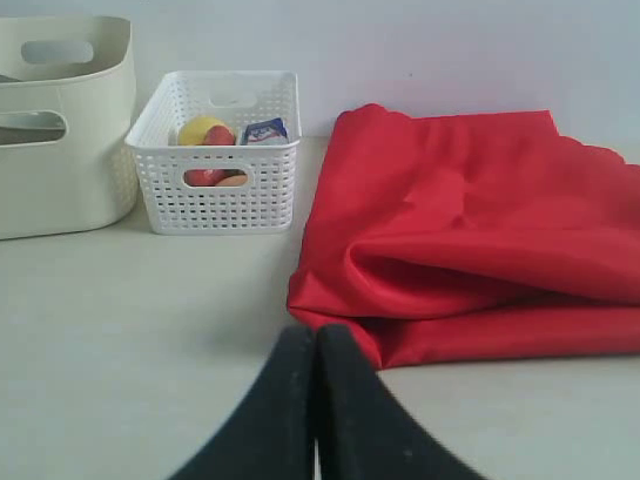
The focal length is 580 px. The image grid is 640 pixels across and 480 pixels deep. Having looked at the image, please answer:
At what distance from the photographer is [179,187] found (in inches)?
19.17

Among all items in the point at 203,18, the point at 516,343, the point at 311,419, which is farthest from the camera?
the point at 203,18

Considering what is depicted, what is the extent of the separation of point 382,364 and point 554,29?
0.45 m

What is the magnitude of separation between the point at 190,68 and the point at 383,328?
42.4 centimetres

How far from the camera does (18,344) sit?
392 millimetres

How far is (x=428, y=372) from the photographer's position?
0.38m

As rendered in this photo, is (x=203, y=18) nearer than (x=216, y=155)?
No

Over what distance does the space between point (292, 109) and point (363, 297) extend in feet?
0.92

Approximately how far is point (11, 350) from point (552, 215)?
1.417 ft

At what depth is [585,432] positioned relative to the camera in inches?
13.71

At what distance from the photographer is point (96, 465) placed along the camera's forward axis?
0.32m

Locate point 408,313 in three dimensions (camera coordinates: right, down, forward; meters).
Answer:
(0.058, 0.049, 0.388)

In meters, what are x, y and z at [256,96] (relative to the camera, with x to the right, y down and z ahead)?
(-0.073, -0.164, 0.653)

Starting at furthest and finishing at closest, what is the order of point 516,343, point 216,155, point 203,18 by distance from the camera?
point 203,18 → point 216,155 → point 516,343

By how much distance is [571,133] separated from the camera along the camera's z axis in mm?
694

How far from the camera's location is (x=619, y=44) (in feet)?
2.07

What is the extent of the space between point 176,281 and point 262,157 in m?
0.12

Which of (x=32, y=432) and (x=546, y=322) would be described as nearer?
(x=32, y=432)

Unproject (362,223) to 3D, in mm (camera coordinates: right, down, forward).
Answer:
(33, -13, 456)

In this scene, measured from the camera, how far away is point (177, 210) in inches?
19.75

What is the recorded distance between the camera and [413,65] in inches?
25.85

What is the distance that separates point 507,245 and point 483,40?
1.114 feet

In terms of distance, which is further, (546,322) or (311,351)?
(546,322)
